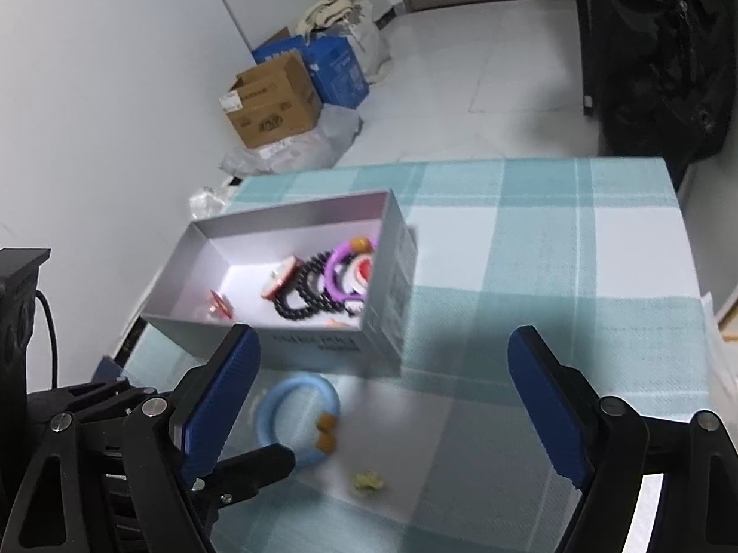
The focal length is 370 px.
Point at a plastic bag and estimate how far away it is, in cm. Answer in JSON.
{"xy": [314, 150], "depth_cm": 108.6}
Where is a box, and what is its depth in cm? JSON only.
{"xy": [227, 255], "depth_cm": 30.9}
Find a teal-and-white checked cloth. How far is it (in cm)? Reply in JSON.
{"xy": [576, 249], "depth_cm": 21.7}
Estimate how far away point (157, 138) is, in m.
0.933
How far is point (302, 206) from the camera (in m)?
0.248
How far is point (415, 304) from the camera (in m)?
0.235
